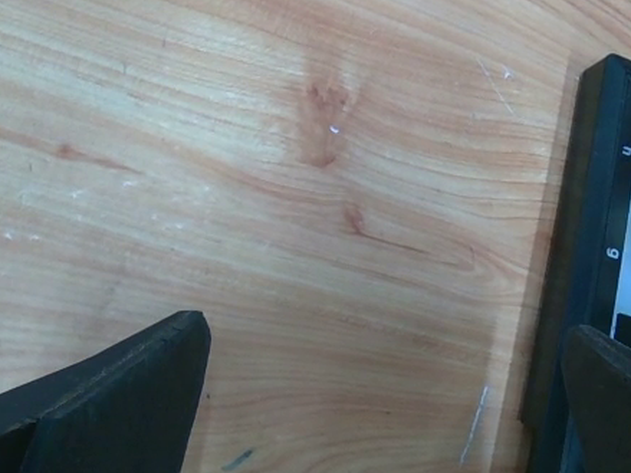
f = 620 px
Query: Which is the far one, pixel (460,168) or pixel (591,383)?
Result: That would be pixel (460,168).
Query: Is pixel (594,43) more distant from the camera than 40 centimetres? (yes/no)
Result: no
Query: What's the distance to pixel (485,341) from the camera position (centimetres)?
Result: It's 17.3 centimetres away.
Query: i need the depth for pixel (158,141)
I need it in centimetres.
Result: The camera is 16.9 centimetres from pixel (158,141).
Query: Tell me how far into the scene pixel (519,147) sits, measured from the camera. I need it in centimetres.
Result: That's 18.6 centimetres.
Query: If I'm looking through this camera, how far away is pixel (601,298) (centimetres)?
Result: 16.3 centimetres, roughly.
